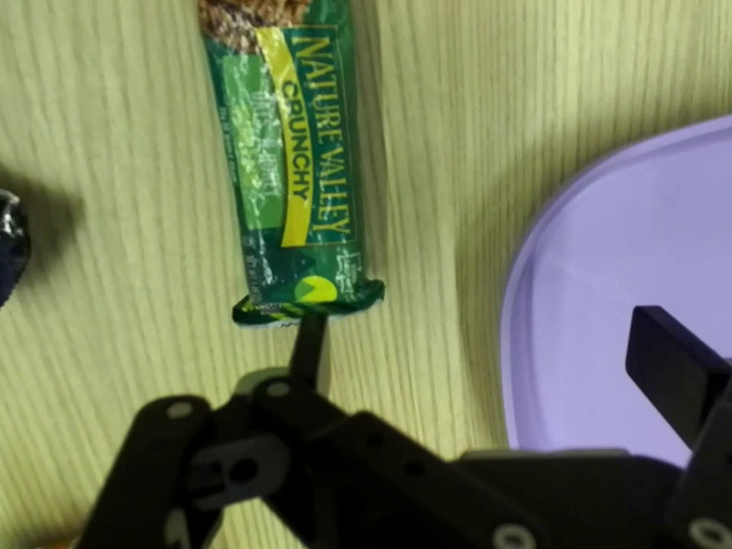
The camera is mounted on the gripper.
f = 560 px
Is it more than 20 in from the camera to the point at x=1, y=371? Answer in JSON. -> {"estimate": false}
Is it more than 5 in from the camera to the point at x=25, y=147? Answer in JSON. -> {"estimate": true}
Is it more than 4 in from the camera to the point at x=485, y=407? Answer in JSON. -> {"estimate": true}
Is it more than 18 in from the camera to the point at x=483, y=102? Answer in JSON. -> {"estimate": false}
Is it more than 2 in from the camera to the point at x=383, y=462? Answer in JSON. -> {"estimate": true}
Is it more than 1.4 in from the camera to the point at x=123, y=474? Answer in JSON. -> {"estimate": true}
